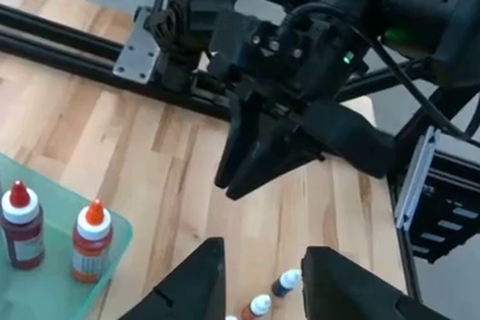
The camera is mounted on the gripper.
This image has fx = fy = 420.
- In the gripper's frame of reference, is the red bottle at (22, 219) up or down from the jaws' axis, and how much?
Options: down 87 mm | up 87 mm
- down 87 mm
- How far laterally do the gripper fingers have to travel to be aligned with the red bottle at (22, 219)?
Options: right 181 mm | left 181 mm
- left 181 mm
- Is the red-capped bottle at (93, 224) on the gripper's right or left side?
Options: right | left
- left
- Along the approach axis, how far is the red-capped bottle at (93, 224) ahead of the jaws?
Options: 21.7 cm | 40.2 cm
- 21.7 cm
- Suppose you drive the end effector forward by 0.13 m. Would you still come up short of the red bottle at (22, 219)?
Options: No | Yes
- Yes
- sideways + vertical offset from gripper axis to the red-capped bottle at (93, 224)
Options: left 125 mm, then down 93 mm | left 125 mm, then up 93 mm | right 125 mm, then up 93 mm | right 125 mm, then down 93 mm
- left 125 mm, then down 93 mm
